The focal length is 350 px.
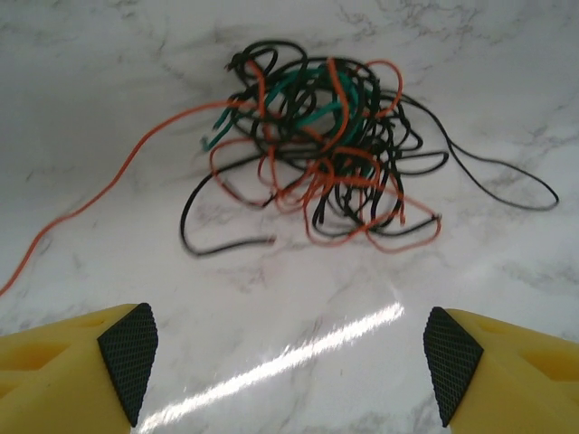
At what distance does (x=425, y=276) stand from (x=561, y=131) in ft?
0.51

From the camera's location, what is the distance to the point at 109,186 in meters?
0.19

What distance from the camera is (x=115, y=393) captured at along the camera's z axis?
0.254 ft

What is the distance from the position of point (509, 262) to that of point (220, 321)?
0.21 metres

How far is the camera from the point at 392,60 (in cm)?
23.0

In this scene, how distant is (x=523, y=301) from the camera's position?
0.844ft

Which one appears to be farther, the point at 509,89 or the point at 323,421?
the point at 509,89

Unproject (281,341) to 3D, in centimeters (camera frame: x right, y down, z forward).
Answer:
(-0.4, 7.7, 21.8)

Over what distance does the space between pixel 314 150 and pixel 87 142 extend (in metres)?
0.12

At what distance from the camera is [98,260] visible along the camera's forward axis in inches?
7.62

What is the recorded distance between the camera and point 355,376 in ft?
0.75

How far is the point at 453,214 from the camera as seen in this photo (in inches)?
9.55

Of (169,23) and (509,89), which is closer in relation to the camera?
(169,23)

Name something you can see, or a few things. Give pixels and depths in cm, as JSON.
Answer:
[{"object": "marble table", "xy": [82, 81], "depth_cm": 19.0}]

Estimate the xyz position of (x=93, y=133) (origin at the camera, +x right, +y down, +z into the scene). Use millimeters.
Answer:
(-106, -45, 191)

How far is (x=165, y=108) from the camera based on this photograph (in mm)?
199

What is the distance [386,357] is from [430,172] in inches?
5.02

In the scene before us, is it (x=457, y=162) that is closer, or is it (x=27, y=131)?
(x=27, y=131)
